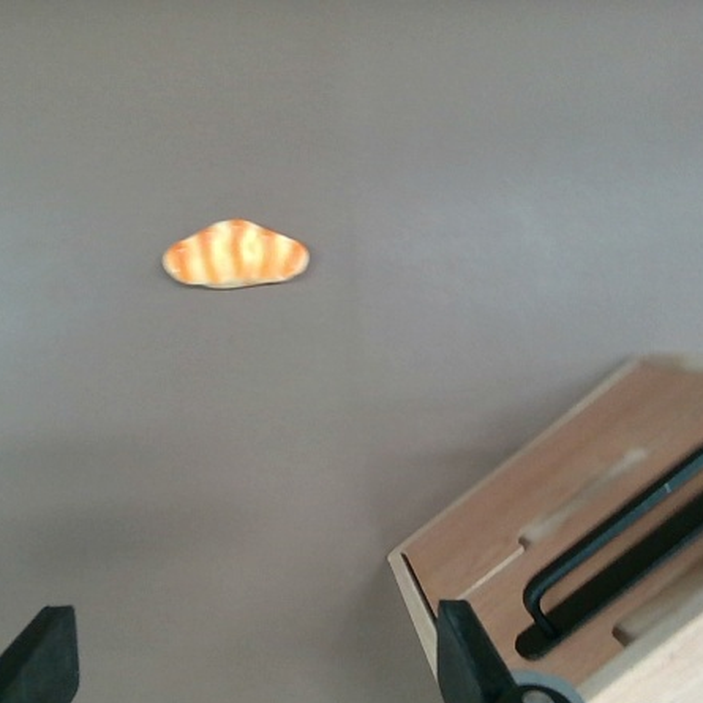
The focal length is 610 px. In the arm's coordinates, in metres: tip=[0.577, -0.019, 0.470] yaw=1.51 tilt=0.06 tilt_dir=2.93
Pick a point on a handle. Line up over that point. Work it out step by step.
Handle: pixel (650, 547)
Going straight down, the gripper lands at: (280, 390)
Offset right in the image ~ 0.230 m
Offset up in the image ~ -0.069 m
Image right, in the arm's axes = (cos(yaw), sin(yaw)) = (cos(1.51), sin(1.51)) = (0.061, 0.998)
Image up, in the arm's axes = (-sin(yaw), cos(yaw)) = (-0.998, 0.061)
Move = offset right * image right + offset up * image up = 0.230 * (0.061, 0.998) + (-0.069) * (-0.998, 0.061) = (0.083, 0.225) m
Target = tip + move = (0.577, -0.019) + (0.083, 0.225) = (0.660, 0.206) m
Length of the move = sqrt(0.083**2 + 0.225**2) = 0.240 m
Lined up before moving (within 0.02 m)? 0.240 >= 0.02, so no
